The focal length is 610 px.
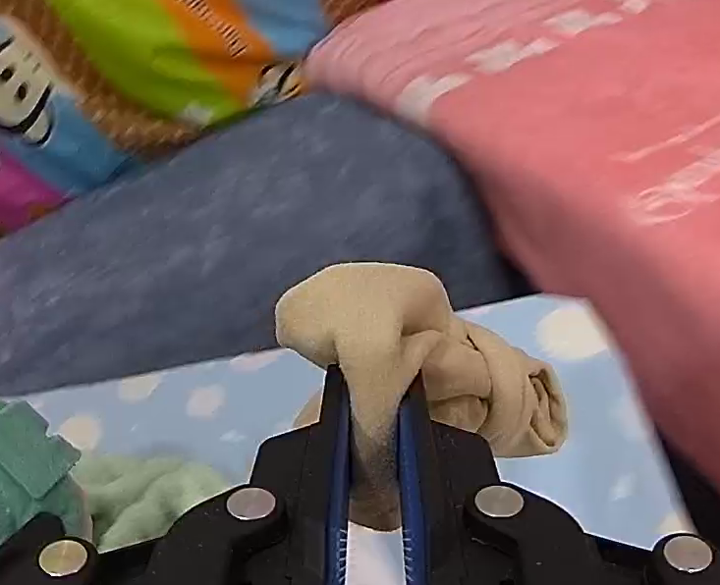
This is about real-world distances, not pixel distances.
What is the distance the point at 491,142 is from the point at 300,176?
275mm

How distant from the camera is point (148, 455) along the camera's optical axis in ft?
1.546

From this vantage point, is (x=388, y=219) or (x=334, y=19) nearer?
(x=388, y=219)

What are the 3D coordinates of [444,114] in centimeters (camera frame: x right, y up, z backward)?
(10.4, 21.9, -72.3)

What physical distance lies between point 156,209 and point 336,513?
2.698ft

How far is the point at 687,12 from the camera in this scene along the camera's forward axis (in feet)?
2.510

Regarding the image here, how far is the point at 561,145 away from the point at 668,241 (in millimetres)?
176

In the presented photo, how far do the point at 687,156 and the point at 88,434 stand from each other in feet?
2.002

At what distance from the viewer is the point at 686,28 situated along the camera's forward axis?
721 mm

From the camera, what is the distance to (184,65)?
0.871m

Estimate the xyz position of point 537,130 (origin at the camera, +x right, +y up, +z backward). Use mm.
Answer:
(187, 169, -607)

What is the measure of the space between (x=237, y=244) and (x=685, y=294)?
494 mm

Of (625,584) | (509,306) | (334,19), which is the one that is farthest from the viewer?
(334,19)

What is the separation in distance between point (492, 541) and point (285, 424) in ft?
1.317

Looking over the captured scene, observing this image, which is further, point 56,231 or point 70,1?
point 56,231

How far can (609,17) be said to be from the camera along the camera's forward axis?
2.623 feet

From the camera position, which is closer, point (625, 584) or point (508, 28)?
point (625, 584)

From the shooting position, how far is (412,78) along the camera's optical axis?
803 mm

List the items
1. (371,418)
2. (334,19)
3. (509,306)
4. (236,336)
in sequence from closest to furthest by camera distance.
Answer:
(371,418) → (509,306) → (236,336) → (334,19)

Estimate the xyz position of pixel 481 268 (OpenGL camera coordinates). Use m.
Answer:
(0.167, 0.032, -0.825)

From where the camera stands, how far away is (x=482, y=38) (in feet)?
2.735

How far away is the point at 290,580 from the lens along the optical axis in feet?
0.231

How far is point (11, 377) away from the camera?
2.016 ft
